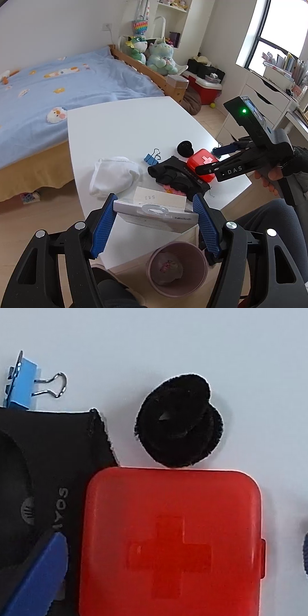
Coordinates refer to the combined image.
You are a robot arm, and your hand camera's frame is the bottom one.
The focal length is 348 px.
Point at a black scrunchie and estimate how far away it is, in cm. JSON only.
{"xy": [178, 421], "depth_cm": 12.8}
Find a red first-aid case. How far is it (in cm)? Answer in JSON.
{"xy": [172, 556], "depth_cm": 10.9}
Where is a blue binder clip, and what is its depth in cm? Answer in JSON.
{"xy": [23, 387], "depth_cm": 15.4}
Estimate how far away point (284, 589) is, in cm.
12.1
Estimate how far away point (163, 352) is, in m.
0.16
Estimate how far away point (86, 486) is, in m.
0.13
